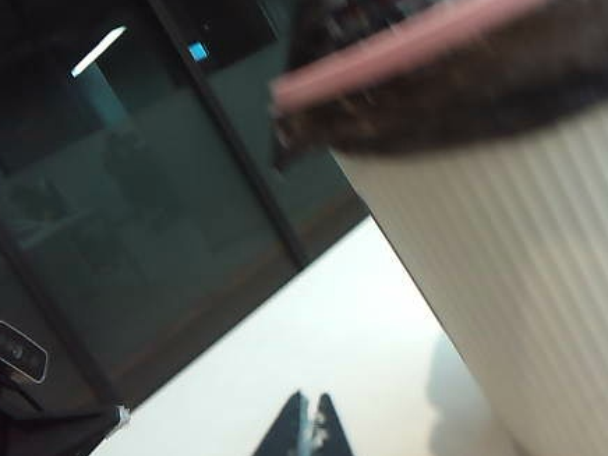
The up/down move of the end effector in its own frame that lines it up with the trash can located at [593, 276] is 120 mm down.
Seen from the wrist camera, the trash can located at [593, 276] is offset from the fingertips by 110 mm right.
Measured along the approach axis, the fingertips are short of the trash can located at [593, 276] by 158 mm.
